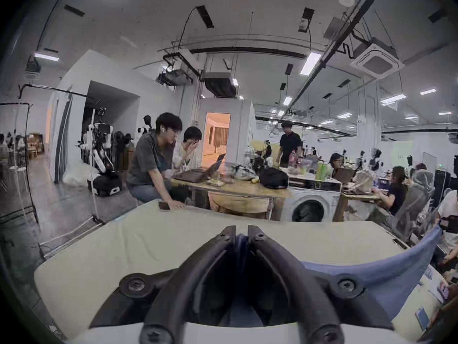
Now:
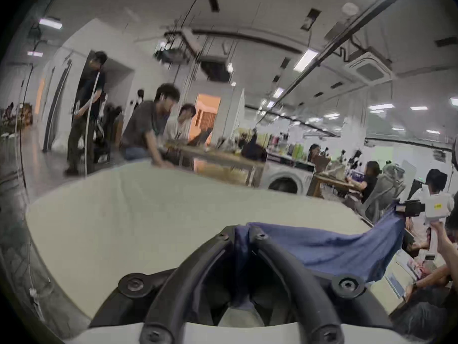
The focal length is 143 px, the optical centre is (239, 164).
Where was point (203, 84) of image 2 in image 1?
[211, 101]
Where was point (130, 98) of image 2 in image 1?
[138, 125]
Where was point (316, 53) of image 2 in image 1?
[319, 55]
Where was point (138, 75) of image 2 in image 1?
[144, 101]
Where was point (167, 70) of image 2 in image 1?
[172, 92]
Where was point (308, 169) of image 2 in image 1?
[334, 188]
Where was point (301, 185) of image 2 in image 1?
[327, 206]
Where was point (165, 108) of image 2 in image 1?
[167, 139]
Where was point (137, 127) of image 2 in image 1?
[140, 164]
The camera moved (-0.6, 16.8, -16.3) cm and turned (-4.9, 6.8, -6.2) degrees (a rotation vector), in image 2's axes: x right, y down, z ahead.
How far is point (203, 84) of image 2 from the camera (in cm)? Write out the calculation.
Match in image 1: (211, 101)
Lens distortion: too large to triangulate
Estimated depth ≈ 572.5 cm
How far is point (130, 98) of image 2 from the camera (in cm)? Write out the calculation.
Match in image 1: (138, 125)
Lens distortion: too large to triangulate
Estimated depth ≈ 338.1 cm
